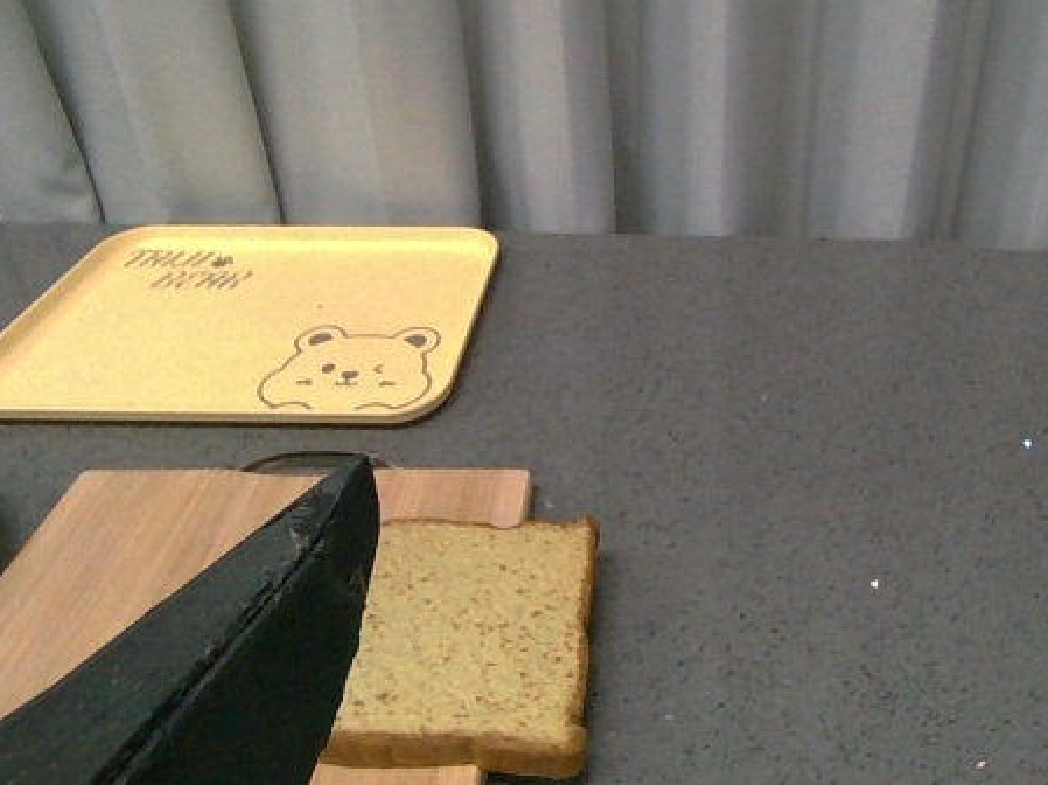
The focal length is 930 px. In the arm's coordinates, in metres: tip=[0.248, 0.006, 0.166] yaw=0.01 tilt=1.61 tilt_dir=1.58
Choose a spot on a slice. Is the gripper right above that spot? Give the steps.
Slice: pixel (467, 636)
Going straight down, the gripper lands: below the picture
Error right in the picture ≈ -0.098 m
Error up in the picture ≈ 0.195 m
Picture right, in the arm's axes = (cos(yaw), sin(yaw)) = (cos(0.01), sin(0.01)) = (1.000, 0.010)
Picture up, in the arm's axes = (-sin(yaw), cos(yaw)) = (-0.010, 1.000)
Move = error right * picture right + error up * picture up = -0.098 * (1.000, 0.010) + 0.195 * (-0.010, 1.000) = (-0.100, 0.194) m
Target = tip + move = (0.248, 0.006) + (-0.100, 0.194) = (0.148, 0.200) m
Length of the move = sqrt((-0.100)^2 + 0.194^2) = 0.218 m
Lined up (within 0.02 m)? 0.218 >= 0.02, so no
